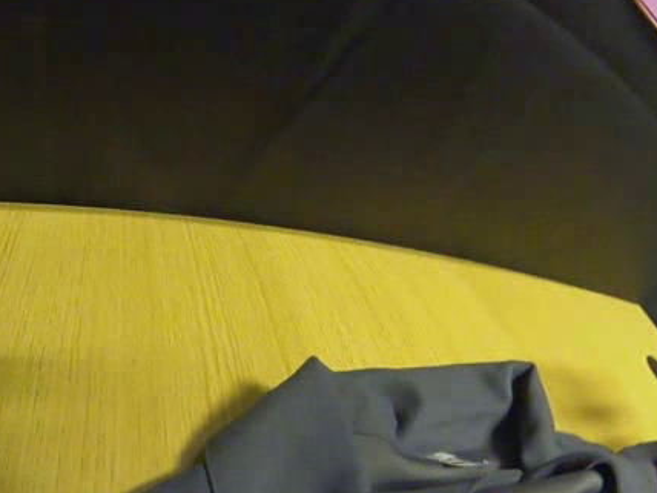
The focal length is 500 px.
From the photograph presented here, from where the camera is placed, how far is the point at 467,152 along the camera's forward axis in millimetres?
315

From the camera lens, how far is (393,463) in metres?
0.204

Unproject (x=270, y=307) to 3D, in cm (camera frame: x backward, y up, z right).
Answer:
(-27.1, -3.8, -3.2)

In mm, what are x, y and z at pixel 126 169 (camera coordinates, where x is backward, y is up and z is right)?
(-266, 53, -112)

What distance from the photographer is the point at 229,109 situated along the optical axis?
253 mm

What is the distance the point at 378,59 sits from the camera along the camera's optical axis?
25.0 centimetres

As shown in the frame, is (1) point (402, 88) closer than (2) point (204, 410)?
No

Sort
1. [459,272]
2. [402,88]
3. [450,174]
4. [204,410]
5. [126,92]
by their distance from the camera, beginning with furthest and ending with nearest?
[459,272]
[450,174]
[402,88]
[126,92]
[204,410]

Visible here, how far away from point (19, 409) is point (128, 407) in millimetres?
46

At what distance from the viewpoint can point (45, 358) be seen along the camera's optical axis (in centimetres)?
18.0

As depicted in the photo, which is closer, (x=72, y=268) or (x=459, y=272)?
(x=72, y=268)

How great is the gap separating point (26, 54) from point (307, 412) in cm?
22.6

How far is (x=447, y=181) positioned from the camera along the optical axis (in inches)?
13.12

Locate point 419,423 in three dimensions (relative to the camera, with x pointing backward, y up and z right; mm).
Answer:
(-232, -92, 52)

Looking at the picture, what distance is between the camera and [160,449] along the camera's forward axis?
0.169 meters

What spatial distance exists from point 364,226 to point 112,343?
205 millimetres

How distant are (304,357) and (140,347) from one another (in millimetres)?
87

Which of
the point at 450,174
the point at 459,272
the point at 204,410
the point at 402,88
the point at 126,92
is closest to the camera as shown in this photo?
the point at 204,410

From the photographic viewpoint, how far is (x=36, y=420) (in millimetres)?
153

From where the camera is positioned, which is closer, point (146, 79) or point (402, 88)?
point (146, 79)

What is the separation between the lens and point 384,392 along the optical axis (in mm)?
239

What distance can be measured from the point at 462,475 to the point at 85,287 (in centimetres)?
22.1

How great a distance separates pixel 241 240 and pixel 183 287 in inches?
2.76
